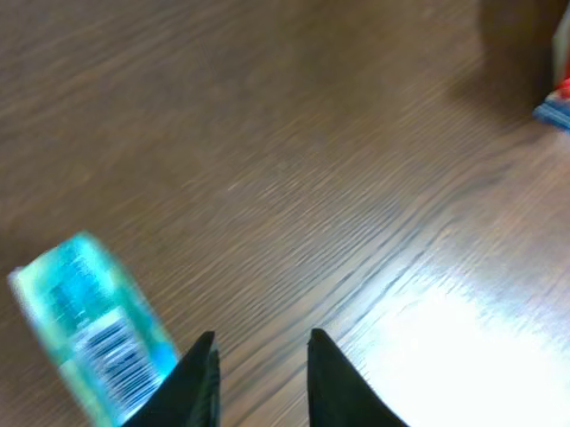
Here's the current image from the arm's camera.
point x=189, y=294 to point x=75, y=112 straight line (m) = 0.10
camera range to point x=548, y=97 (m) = 0.27
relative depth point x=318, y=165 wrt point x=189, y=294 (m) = 0.04
